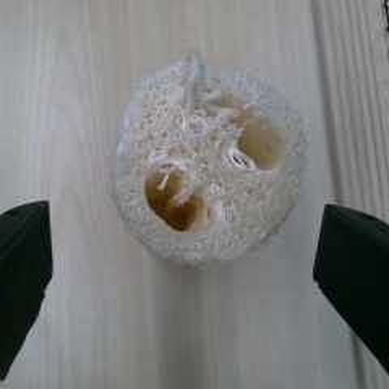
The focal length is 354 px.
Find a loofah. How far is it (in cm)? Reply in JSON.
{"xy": [208, 162], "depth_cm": 10.6}
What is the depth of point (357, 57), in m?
0.187
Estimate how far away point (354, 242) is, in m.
0.082
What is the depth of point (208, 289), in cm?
17.7
